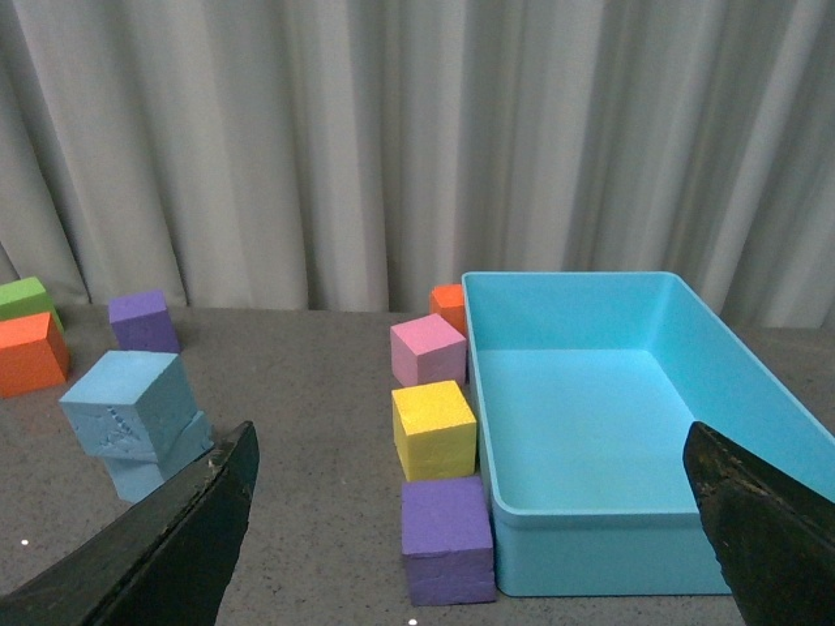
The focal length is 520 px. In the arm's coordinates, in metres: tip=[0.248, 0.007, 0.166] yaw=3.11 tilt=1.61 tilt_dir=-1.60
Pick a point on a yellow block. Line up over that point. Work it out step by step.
Yellow block: at (433, 416)
Spot straight below the gripper: below the image
Gap right in the image: about -0.002 m
Gap up in the image: about 0.265 m
Image right, in the arm's axes = (cos(yaw), sin(yaw)) = (cos(3.11), sin(3.11)) = (-1.000, 0.032)
Image up, in the arm's axes = (-sin(yaw), cos(yaw)) = (-0.032, -1.000)
Move = gap right * image right + gap up * image up = -0.002 * (-1.000, 0.032) + 0.265 * (-0.032, -1.000) = (-0.006, -0.265) m
Goal = tip + move = (0.248, 0.007) + (-0.006, -0.265) = (0.242, -0.258) m
Length of the move = sqrt((-0.006)^2 + (-0.265)^2) = 0.265 m
Lined up already (within 0.02 m)? 0.265 >= 0.02, so no
